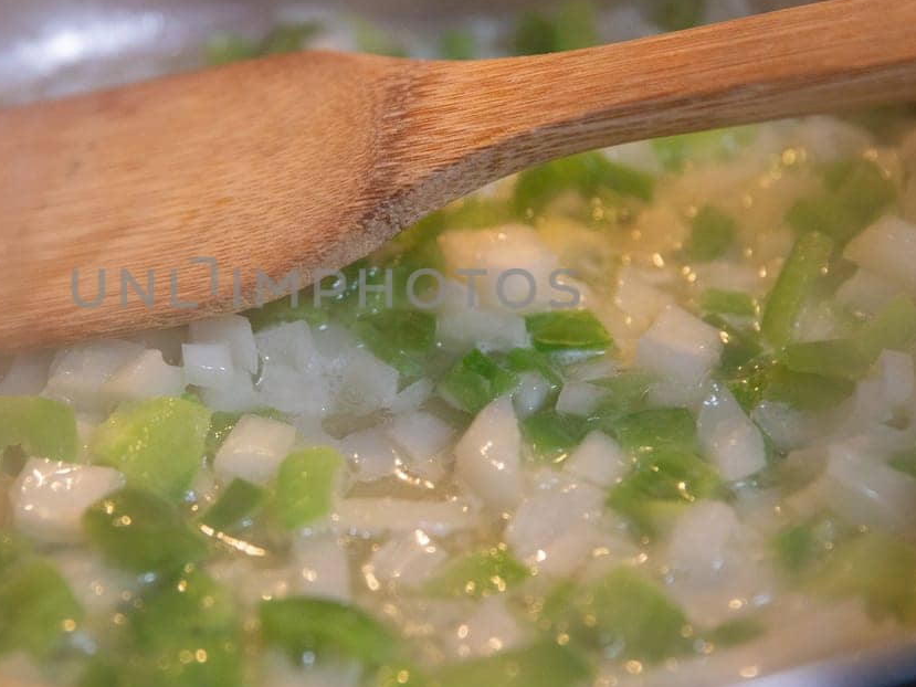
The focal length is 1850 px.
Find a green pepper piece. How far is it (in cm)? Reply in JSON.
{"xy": [177, 648], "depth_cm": 19.1}
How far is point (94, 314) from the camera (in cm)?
22.6
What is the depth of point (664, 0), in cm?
28.1
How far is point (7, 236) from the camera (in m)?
0.236
